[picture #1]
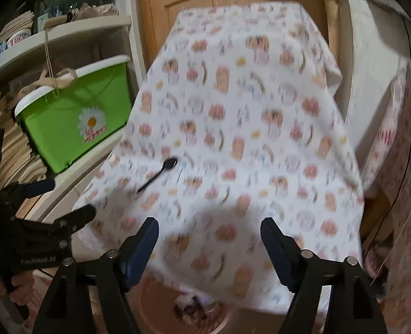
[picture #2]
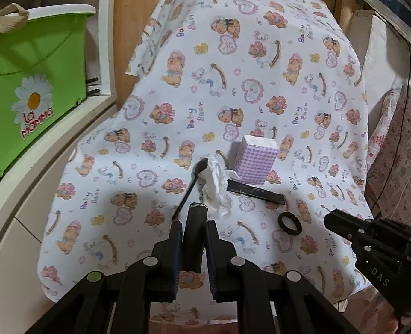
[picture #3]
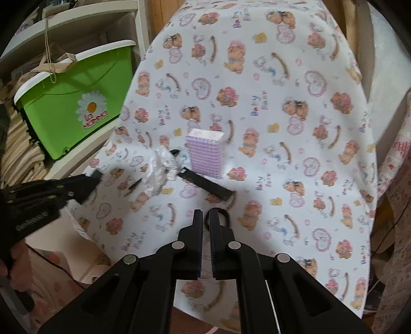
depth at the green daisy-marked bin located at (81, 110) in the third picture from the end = 39.8 centimetres
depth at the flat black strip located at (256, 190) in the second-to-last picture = 26.7 centimetres
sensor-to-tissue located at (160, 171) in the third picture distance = 23.0 centimetres
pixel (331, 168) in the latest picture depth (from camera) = 19.8 centimetres
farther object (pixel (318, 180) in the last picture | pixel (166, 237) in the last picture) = Pixel (318, 180) in the last picture
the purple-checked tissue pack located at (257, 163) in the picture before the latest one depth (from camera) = 25.1 centimetres
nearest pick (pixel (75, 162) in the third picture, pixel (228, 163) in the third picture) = Pixel (228, 163) in the third picture
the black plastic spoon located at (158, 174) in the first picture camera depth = 35.0 centimetres
